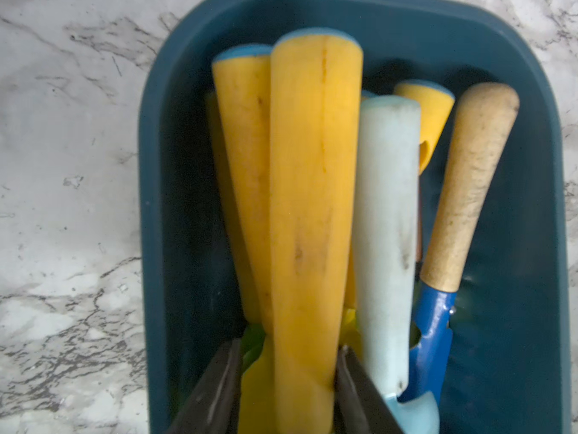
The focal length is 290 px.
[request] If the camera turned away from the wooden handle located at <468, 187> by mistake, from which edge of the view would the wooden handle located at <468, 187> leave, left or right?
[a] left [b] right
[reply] b
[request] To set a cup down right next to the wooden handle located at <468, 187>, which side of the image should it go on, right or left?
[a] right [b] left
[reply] a
